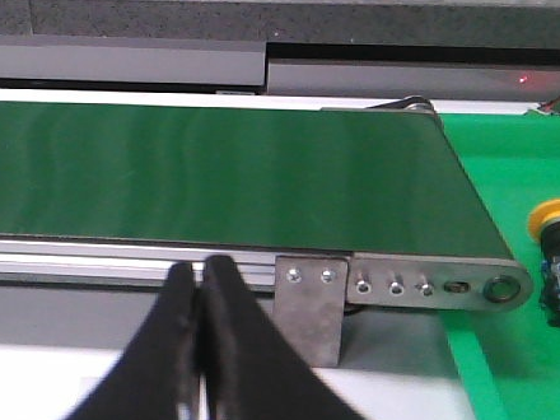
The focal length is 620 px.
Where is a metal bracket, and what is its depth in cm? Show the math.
Location: (311, 283)
Endpoints: (274, 309), (343, 313)
Apparent size = √((343 - 274)² + (313 - 309)²) = 69 px
Physical size ≈ 3.2 cm
Distance from the camera = focal length · physical size / apparent size = 620 · 3.2 / 69 = 28.8 cm
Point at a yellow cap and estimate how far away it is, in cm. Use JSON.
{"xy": [558, 208], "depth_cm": 37.1}
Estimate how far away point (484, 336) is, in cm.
32.2
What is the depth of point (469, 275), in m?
0.278
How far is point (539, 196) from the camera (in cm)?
43.4
